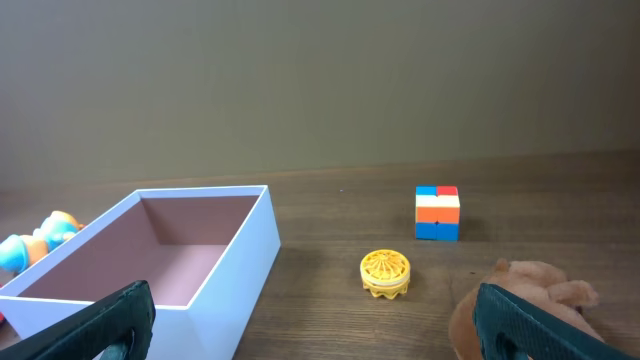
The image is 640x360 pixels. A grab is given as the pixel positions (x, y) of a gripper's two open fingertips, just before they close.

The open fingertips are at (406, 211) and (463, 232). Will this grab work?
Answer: Yes

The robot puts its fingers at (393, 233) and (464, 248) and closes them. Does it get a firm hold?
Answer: No

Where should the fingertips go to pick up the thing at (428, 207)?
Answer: [[407, 216], [466, 217]]

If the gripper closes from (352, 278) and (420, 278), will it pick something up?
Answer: Yes

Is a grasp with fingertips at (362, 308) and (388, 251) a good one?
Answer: Yes

